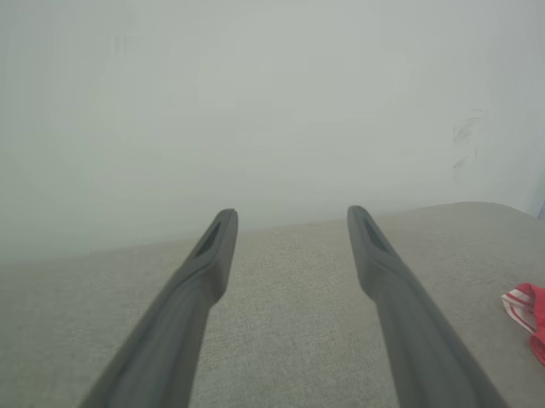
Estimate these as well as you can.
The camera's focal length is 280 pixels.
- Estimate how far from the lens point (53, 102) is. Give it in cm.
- roughly 43.5 cm
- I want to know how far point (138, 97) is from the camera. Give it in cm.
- roughly 45.6 cm
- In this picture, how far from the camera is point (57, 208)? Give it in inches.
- roughly 19.8 in
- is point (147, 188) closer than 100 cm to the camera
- yes
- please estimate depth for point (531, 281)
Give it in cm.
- roughly 29.8 cm
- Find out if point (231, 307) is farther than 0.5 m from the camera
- no
